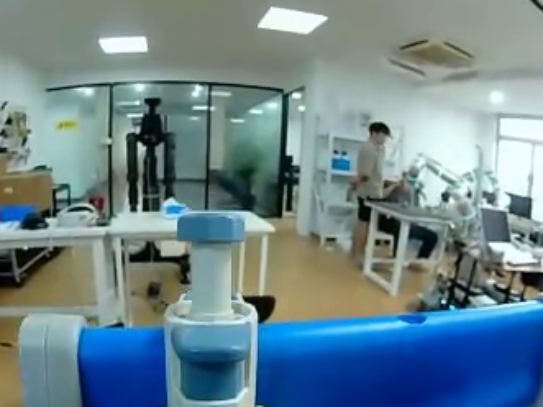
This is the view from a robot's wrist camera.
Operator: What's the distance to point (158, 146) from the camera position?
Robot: I'd say 295 cm.
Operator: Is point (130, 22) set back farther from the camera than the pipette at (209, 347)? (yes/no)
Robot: Yes
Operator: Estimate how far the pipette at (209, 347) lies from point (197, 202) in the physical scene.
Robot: Around 580 cm, point to point.
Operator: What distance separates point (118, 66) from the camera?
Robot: About 505 cm.
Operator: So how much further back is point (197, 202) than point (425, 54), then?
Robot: About 209 cm.
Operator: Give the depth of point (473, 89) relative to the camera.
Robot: Maybe 429 cm.
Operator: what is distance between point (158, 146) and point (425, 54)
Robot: About 323 cm apart.
